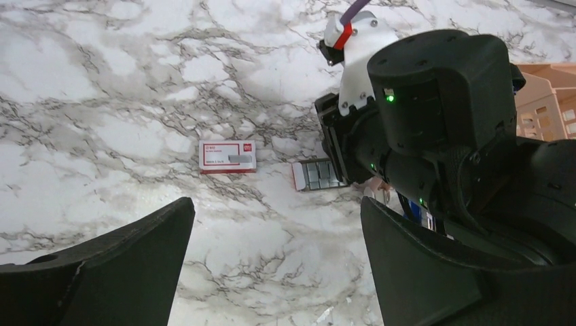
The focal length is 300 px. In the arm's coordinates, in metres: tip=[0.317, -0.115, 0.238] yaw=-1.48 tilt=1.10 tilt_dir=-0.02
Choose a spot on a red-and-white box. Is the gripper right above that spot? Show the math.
Red-and-white box: pixel (227, 155)
Spot straight below the gripper: (245, 220)
Gap right in the picture ≈ -0.025 m
Gap up in the picture ≈ 0.077 m
Picture right, in the arm's axes = (cos(yaw), sin(yaw)) = (cos(-1.48), sin(-1.48)) = (0.091, -0.996)
Picture up, in the arm's axes = (-sin(yaw), cos(yaw)) = (0.996, 0.091)
Move = gap right × picture right + gap up × picture up = -0.025 × (0.091, -0.996) + 0.077 × (0.996, 0.091) = (0.074, 0.032) m
New position = tip + move = (0.317, -0.115) + (0.074, 0.032) = (0.391, -0.083) m
Length of the move = √(0.074² + 0.032²) = 0.081 m
Lined up (within 0.02 m)? 0.081 ≥ 0.02, so no
